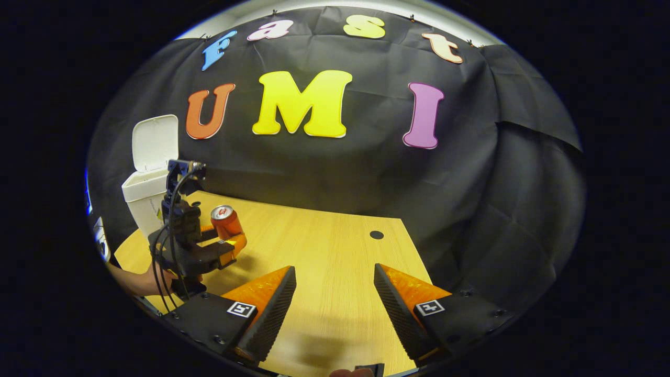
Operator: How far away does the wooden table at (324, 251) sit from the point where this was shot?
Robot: 51.4 centimetres
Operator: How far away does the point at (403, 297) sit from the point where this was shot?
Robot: 8.5 centimetres
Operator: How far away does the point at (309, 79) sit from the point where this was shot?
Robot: 47.6 centimetres
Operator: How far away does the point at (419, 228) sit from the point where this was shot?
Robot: 74.7 centimetres
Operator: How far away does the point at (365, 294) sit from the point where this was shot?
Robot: 35.7 centimetres
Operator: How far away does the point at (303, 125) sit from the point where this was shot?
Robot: 54.5 centimetres
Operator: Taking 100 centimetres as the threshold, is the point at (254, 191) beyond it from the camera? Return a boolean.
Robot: False
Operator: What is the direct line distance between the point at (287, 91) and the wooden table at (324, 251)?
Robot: 65.7 centimetres
